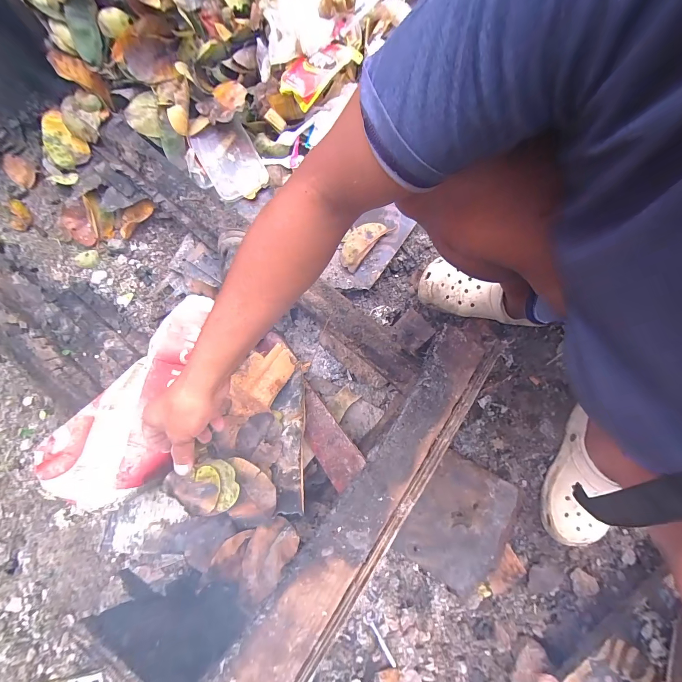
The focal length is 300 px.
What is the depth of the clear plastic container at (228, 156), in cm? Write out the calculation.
Endpoints: (209, 126), (252, 199)
Actual span ≈ 18.3 cm
Apparent span = √((252 - 209)² + (199 - 126)²) = 85 px
Distance = focal length × actual span / apparent span = 300 × 18.3 / 85 = 64.6 cm
